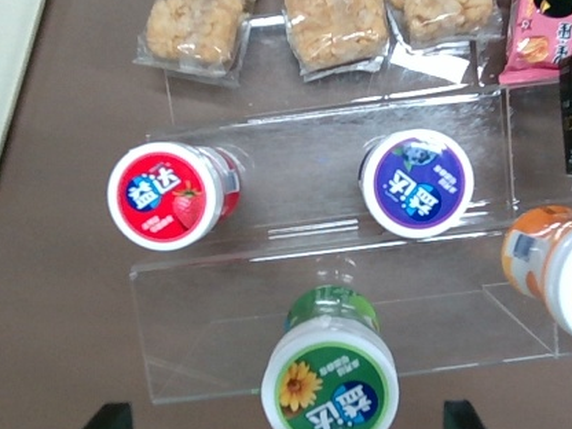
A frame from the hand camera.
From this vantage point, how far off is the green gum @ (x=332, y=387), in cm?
Approx. 20.7 centimetres.
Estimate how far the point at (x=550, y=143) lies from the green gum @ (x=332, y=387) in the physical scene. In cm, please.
Approx. 30.5 centimetres.
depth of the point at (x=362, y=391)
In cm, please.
Approx. 20.6 centimetres.
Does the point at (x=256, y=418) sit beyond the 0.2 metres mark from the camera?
Yes.
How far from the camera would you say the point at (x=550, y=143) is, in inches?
Approx. 16.0 inches.
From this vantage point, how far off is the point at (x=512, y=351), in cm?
Approx. 28.4 centimetres.
